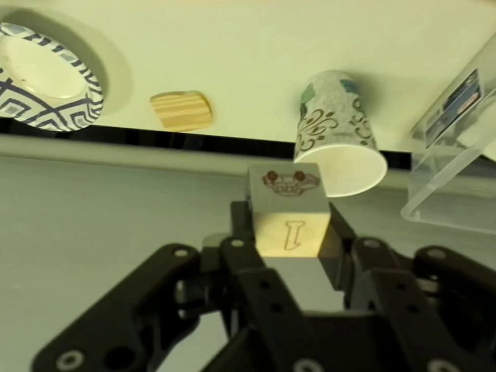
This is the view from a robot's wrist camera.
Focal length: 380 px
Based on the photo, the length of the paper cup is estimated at 5.0 inches.
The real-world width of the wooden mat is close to 2.8 inches.
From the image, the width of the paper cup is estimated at 2.9 inches.
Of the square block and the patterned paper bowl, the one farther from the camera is the patterned paper bowl.
